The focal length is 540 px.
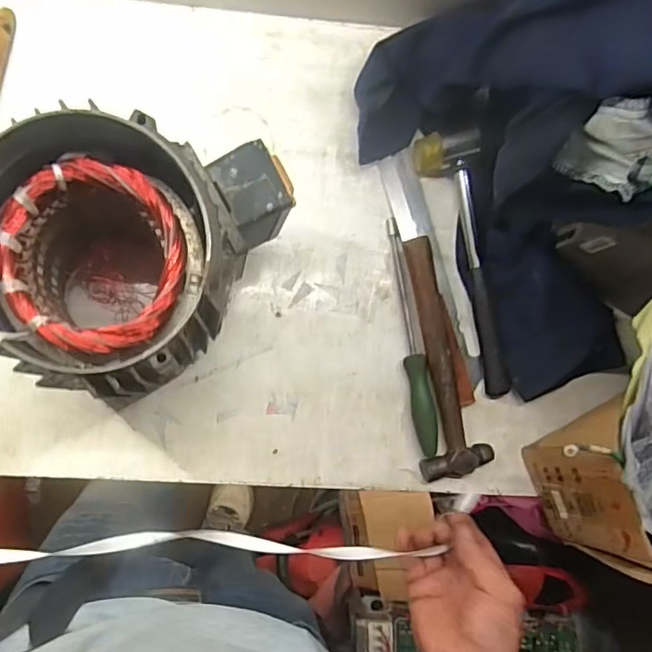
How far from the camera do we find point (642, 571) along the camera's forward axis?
50.3 cm

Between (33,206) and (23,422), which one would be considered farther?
(23,422)

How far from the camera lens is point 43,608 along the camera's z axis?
1.240ft

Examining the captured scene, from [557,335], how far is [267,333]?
28.5 centimetres

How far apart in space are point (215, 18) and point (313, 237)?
0.786 ft

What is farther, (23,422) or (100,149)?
(23,422)

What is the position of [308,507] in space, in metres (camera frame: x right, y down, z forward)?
(-0.047, 0.466, 1.336)

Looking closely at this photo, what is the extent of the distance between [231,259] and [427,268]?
0.231m

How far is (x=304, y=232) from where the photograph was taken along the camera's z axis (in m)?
0.588

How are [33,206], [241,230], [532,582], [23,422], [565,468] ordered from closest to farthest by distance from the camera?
1. [33,206]
2. [241,230]
3. [23,422]
4. [565,468]
5. [532,582]

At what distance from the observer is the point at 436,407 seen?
0.579 metres

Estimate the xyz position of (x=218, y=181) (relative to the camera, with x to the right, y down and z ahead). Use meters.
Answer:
(-0.085, -0.104, 0.427)

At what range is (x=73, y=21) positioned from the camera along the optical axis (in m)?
0.568

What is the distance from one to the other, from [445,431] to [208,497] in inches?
34.31

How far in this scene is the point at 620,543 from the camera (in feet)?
1.694

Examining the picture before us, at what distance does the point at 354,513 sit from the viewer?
1.092 m

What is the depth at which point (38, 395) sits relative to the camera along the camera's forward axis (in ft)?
1.645

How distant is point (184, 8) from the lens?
603 millimetres

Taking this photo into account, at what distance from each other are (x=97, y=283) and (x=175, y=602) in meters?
0.275

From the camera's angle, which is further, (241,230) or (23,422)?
(23,422)

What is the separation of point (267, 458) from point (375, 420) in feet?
0.401

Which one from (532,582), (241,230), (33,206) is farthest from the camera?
(532,582)

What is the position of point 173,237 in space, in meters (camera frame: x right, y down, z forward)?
(-0.108, -0.058, 0.382)
